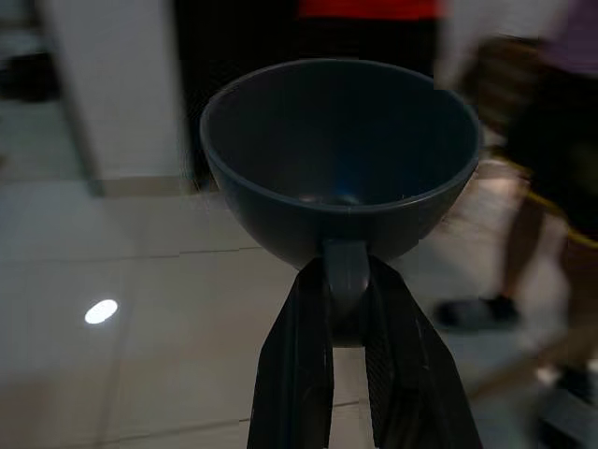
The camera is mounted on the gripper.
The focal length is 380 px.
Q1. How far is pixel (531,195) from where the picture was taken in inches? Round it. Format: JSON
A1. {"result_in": 33}

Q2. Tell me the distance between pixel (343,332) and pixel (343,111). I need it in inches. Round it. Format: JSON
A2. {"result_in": 4}

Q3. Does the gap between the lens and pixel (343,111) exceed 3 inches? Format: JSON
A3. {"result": true}

